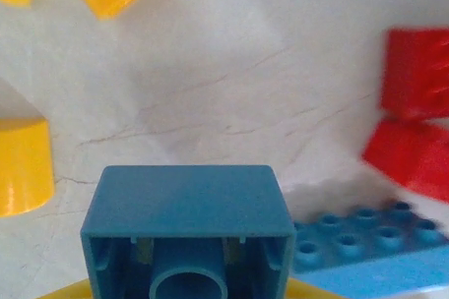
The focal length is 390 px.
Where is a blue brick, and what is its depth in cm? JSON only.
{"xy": [370, 254], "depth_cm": 14.4}
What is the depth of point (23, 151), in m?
0.133
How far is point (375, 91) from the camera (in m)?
0.153
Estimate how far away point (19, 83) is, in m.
0.140
